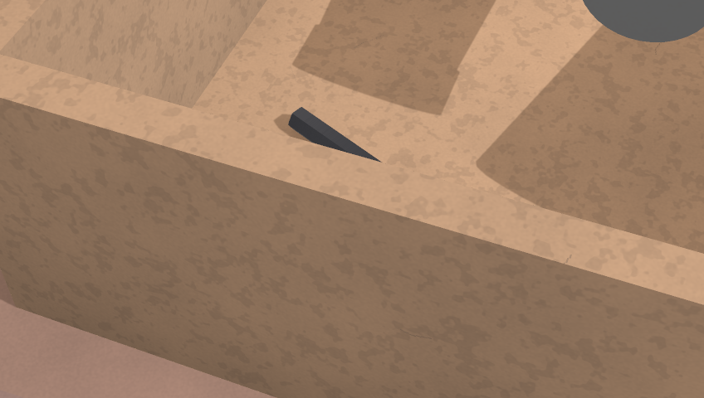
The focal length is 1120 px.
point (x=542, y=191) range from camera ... 28.4 cm
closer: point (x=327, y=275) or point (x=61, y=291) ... point (x=327, y=275)
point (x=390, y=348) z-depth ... 21.7 cm
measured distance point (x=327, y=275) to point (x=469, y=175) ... 9.1 cm
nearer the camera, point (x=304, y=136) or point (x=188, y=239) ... point (x=188, y=239)
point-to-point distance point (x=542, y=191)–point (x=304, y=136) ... 6.3 cm
